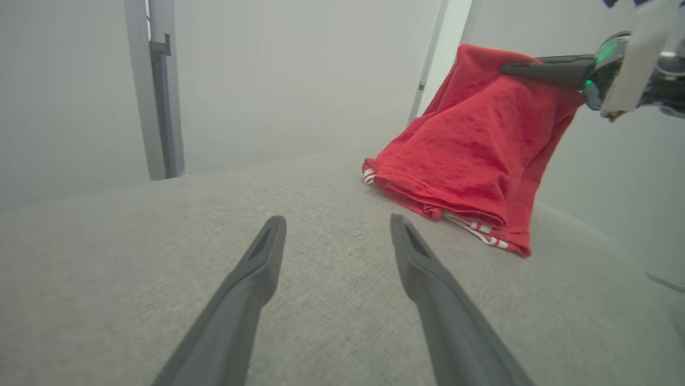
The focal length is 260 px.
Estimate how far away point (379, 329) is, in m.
0.145
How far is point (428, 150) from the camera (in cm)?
30.9
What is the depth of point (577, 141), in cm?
71.7
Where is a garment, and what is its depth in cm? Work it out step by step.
Location: (460, 168)
Edge pixels: (444, 214), (511, 52)
Size in pixels = sqrt((511 - 444)^2 + (214 - 52)^2) = 175 px
Physical size ≈ 19.5 cm
Distance = focal length * physical size / size in pixels = 260 * 19.5 / 175 = 29.0 cm
